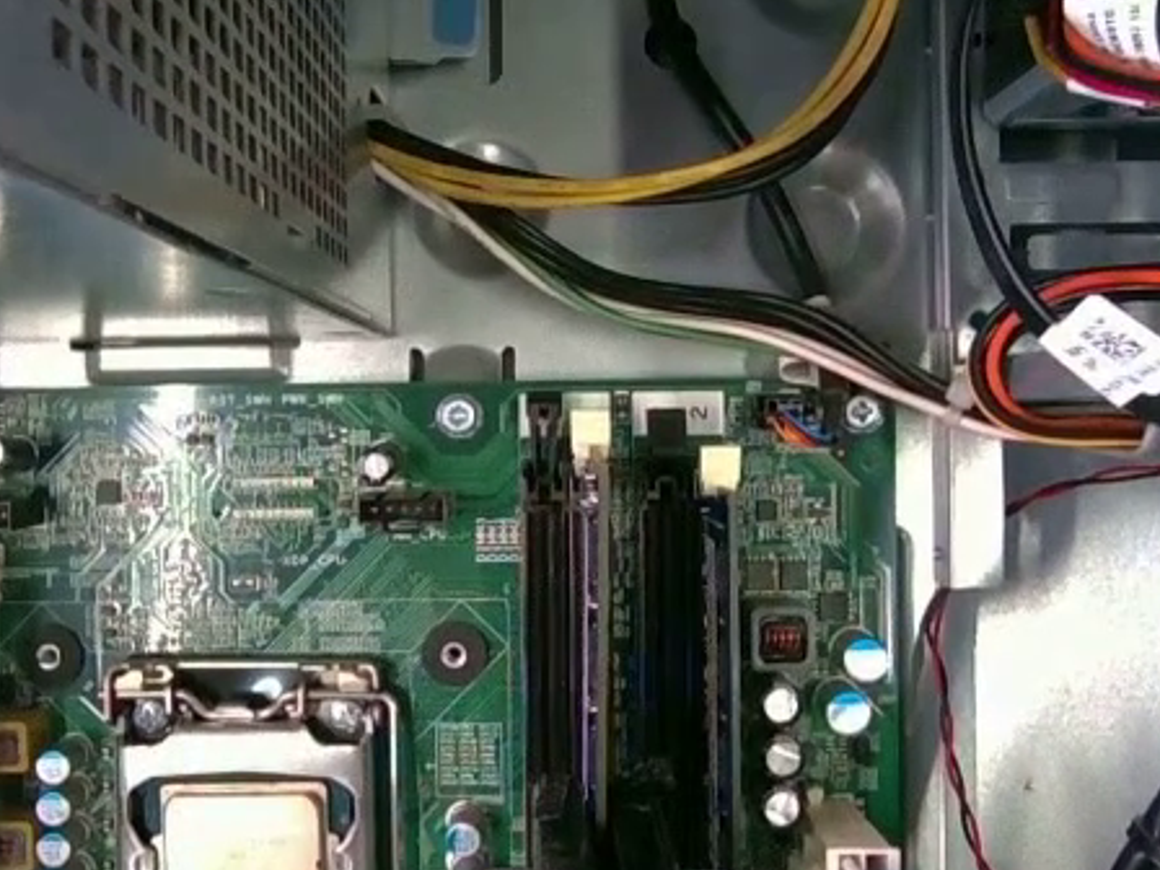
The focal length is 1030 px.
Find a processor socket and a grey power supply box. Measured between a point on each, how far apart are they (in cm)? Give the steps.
Processor socket: at (239, 847), depth ~ 18.1 cm
Grey power supply box: at (99, 19), depth ~ 7.2 cm
Difference across the image ~ 10.6 cm
Depth difference = 18.1 - 7.2 = 10.9 cm
Distance = sqrt(difference across the image**2 + depth difference**2) = sqrt(10.6**2 + 10.9**2) = 15.2 cm
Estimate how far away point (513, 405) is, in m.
0.187
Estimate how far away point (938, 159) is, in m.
0.192
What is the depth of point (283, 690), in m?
0.185
